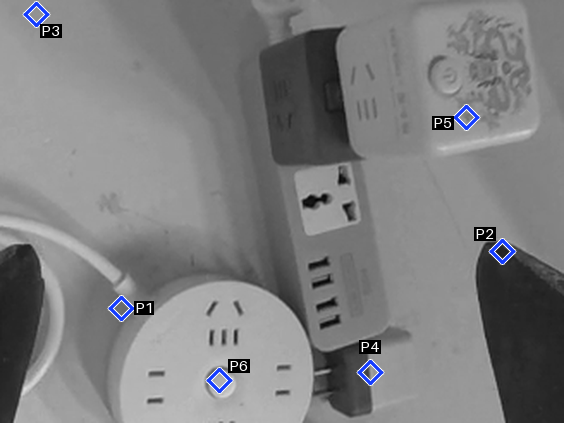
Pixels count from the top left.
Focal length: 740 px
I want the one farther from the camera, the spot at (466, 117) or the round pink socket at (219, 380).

The round pink socket at (219, 380).

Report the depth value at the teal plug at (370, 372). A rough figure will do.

16 inches.

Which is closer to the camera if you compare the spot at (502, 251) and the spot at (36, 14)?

The spot at (502, 251).

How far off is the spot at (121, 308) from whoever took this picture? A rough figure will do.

15 inches.

